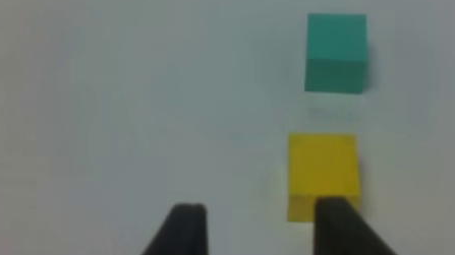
In this picture, the yellow cube near <324, 172> is left of the gripper or right? Answer in a sentence. -> Horizontally, the yellow cube near <324, 172> is offset from the gripper to the right.
What lateral offset do the fingertips have to make up to be aligned with the teal cube near <336, 51>? Answer in a sentence. -> The arm's lateral step to align the jaws with the teal cube near <336, 51> is 7.4cm right.
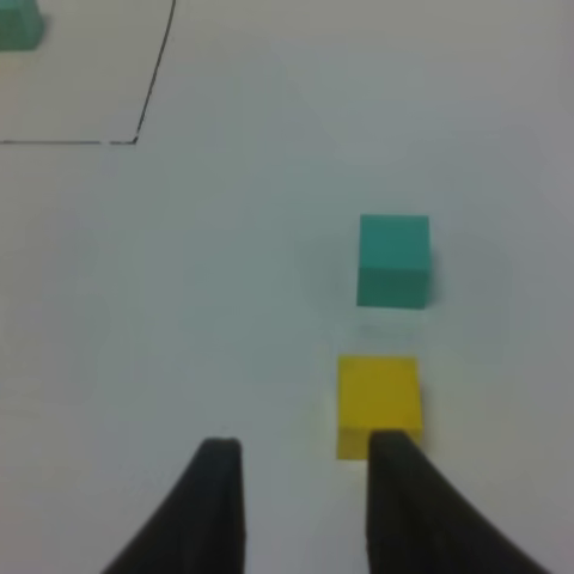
In this picture, the teal cube near <394, 258> is left of the gripper or right? Answer in a sentence. -> Horizontally, the teal cube near <394, 258> is offset from the gripper to the right.
What lateral offset do the fingertips have to make up to be aligned with the yellow cube near <379, 401>? Answer in a sentence. -> The arm's lateral step to align the jaws with the yellow cube near <379, 401> is 5.6cm right.
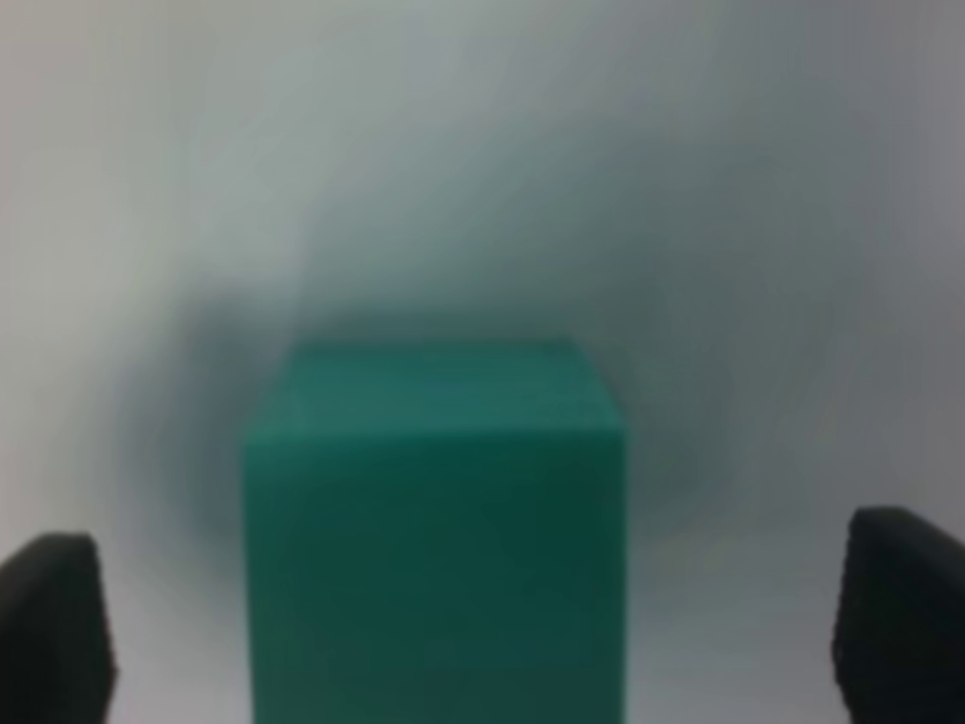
What lateral offset do the fingertips have to make up to be aligned with the cube near <435, 532>? Answer in a sentence. -> The arm's lateral step to align the jaws with the cube near <435, 532> is 0.2cm left.
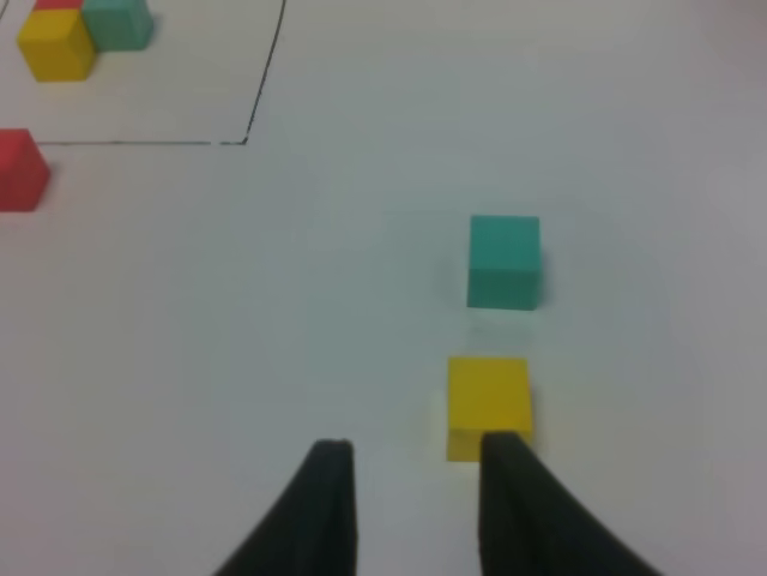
What lateral offset do the fingertips have to make up to be aligned with the teal cube near <503, 262>? Answer in a sentence. -> The arm's lateral step to align the jaws with the teal cube near <503, 262> is 7.2cm right.
